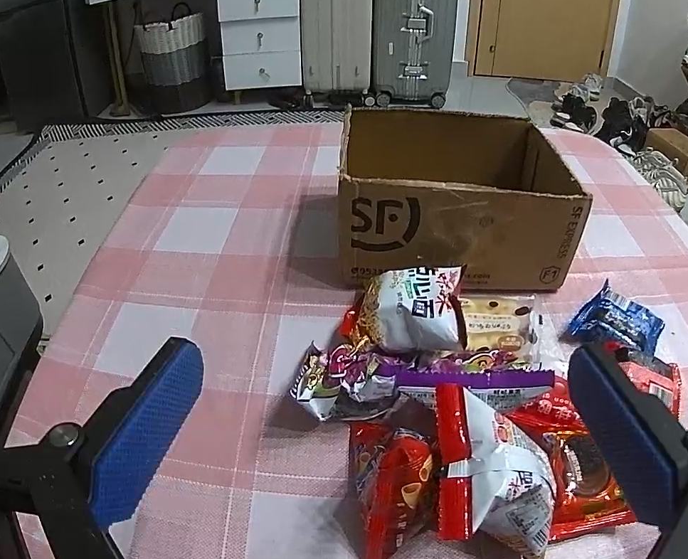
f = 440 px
the spot at (500,535) further than 40 centimetres from cam
=> No
How far apart, point to point, are the spot at (284,170) and the spot at (36,278)? Measure in centimeters.
=> 119.8
Compute the depth of the spot at (648,64) in camera coordinates. Measure in centimeters.
=> 222.9
